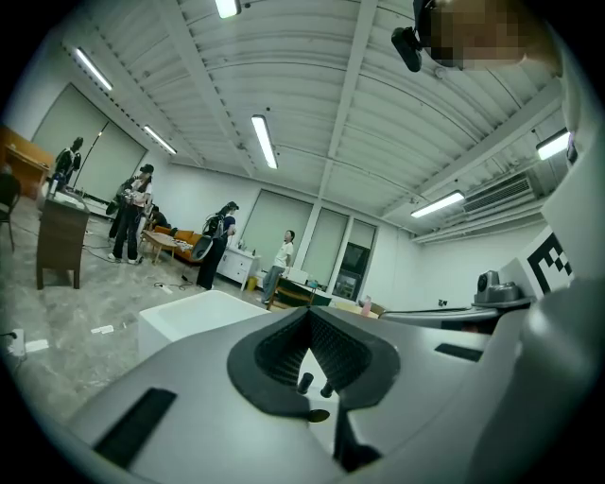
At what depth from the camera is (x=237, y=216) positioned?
3477mm

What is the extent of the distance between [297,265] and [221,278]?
1.780m

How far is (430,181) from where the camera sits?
1.715 metres

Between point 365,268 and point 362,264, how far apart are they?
14.3cm

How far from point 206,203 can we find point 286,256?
9.475ft

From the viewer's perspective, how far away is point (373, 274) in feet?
10.918

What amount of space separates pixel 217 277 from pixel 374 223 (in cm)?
408.1

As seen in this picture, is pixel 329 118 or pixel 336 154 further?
pixel 336 154

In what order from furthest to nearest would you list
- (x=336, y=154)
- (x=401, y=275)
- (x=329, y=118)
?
1. (x=401, y=275)
2. (x=336, y=154)
3. (x=329, y=118)

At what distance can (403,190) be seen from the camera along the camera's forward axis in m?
2.323

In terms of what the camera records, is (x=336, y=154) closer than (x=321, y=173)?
Yes

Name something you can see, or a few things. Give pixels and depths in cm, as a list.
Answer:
- tub (190,317): 69.6 cm

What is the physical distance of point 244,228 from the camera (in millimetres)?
3453

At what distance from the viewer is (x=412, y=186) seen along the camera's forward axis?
2.097 m

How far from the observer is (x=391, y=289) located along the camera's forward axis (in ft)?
10.699

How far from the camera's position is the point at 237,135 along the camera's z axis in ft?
7.095

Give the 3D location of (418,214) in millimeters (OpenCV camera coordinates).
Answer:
(2167, -510, 2289)

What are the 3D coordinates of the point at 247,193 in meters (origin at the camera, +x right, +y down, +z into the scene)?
(-1.553, -1.276, 3.574)
